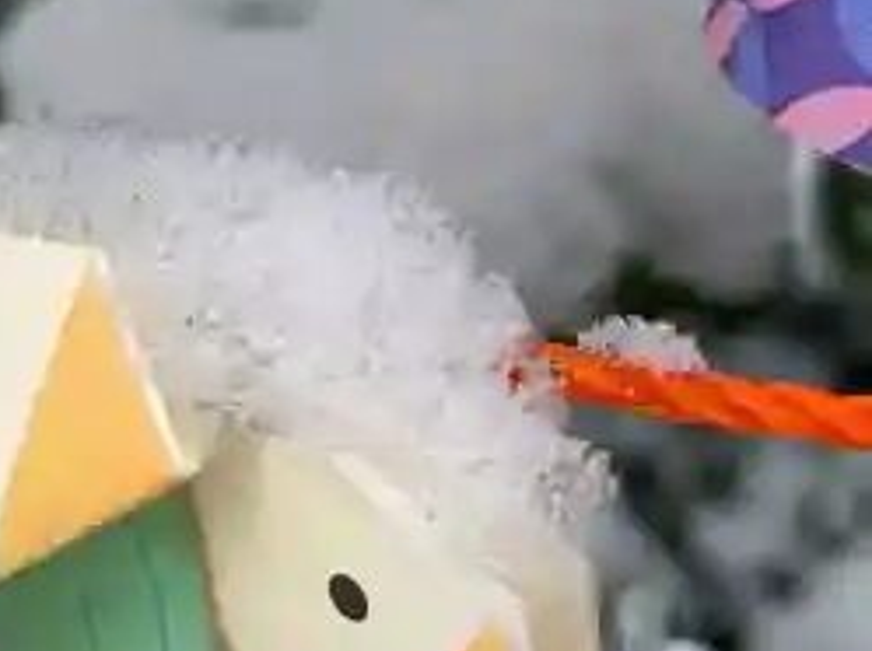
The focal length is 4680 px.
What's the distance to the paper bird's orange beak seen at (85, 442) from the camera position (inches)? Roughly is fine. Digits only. 10
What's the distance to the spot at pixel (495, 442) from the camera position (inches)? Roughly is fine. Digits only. 10
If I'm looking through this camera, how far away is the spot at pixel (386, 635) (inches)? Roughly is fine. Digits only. 10
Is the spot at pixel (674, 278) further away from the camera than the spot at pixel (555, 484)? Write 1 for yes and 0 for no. 1
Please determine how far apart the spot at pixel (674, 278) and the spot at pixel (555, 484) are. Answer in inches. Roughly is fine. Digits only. 4
